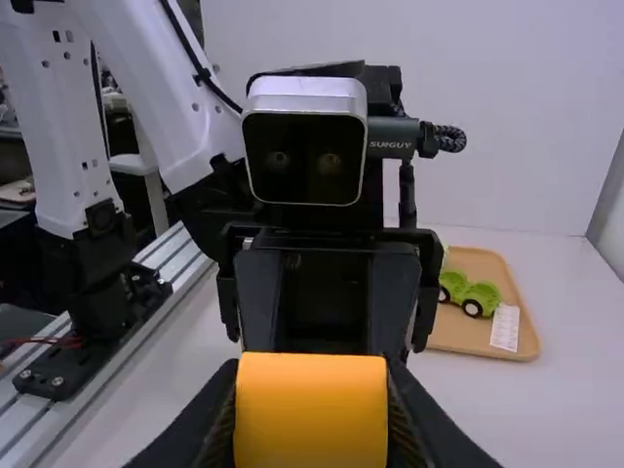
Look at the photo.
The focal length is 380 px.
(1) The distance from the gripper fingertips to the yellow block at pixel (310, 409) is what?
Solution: About 1.5cm
